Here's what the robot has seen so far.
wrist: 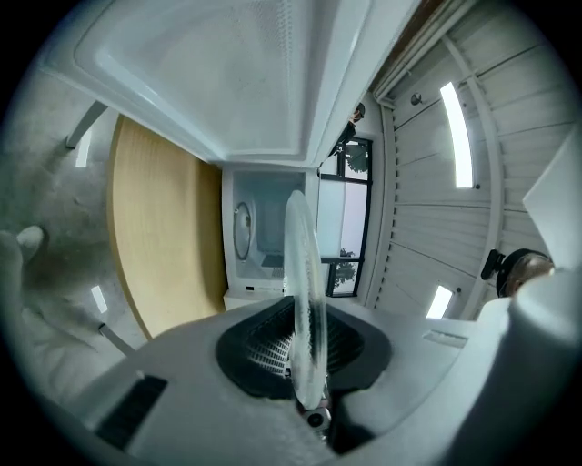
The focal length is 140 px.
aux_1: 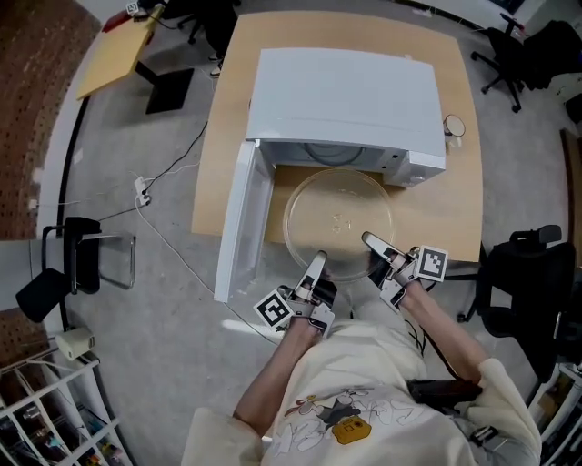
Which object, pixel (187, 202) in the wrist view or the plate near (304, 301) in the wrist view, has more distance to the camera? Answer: pixel (187, 202) in the wrist view
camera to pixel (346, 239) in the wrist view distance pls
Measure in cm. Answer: 280.8 centimetres
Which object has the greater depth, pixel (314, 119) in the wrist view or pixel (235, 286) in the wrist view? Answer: pixel (235, 286) in the wrist view
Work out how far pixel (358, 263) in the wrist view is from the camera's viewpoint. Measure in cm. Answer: 290.0 centimetres
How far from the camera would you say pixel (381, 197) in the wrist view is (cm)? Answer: 237.7 centimetres
